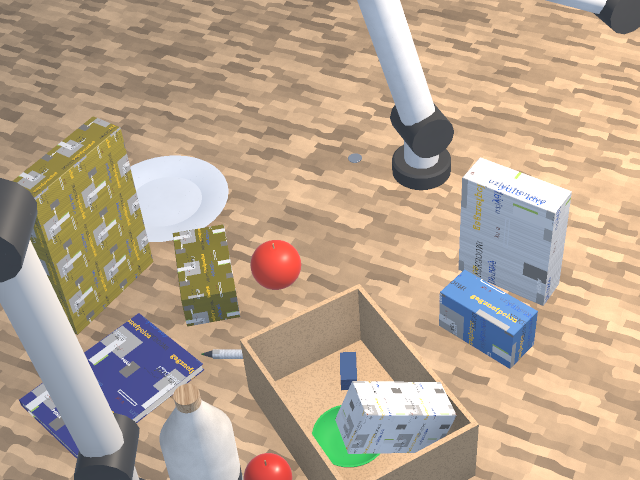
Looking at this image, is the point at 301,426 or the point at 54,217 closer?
the point at 301,426

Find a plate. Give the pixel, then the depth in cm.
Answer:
(178, 194), 193.0 cm

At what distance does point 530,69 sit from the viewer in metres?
2.140

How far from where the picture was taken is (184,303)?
1.668 meters

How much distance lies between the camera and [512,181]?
1.603m

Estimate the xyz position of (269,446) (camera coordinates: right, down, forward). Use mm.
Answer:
(-73, 297, 1533)

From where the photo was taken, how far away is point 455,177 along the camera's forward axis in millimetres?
1922

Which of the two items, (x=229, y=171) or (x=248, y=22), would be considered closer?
(x=229, y=171)

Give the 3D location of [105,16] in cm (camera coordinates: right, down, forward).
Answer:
(-47.8, -49.8, 237.9)

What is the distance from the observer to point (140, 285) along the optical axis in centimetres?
177.8

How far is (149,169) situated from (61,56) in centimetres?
46.4

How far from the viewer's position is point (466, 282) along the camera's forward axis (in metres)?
1.630

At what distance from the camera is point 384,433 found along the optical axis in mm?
1384

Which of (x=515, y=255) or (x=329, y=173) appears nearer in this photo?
(x=515, y=255)

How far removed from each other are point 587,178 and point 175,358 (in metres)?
0.799

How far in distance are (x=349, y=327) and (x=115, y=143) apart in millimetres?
452

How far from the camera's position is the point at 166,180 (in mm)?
1959

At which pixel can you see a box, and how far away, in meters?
(87,220), 1.625 meters

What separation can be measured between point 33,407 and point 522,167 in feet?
3.094
